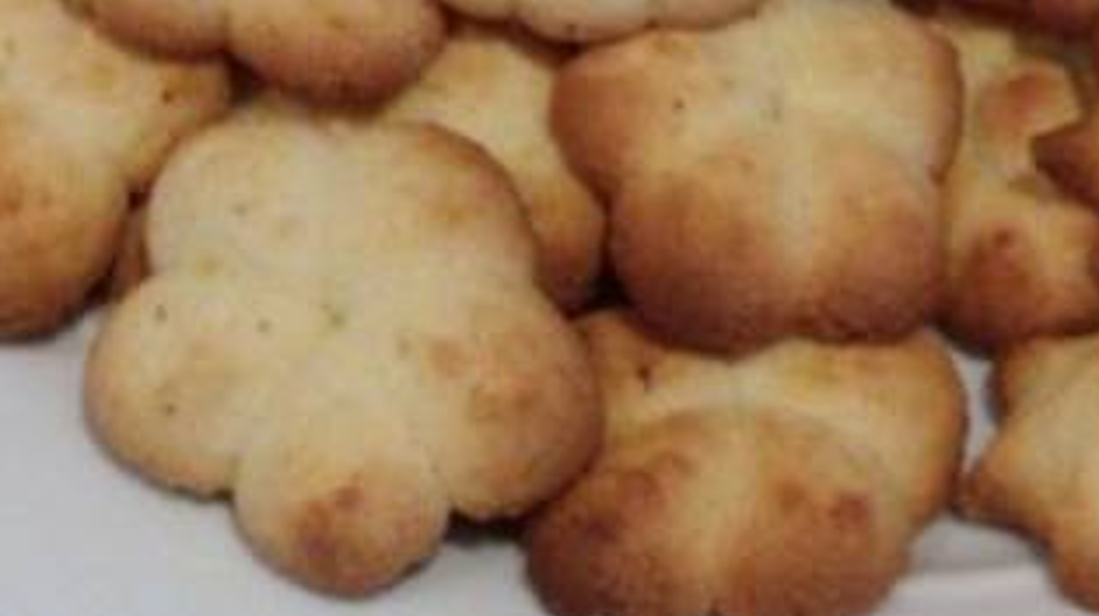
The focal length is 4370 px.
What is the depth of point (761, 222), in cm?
38.5
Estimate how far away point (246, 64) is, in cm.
39.5
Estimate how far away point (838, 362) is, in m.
0.386
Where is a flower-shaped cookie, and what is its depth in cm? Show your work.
Location: (341, 344)
Edge pixels: (145, 222), (568, 481)
Size in the image = √((568 - 145)² + (481 - 222)²) = 496 px
Actual size ≈ 4.3 cm
Depth = focal length · actual size / size in the image = 4370 · 4.3 / 496 = 37.9 cm
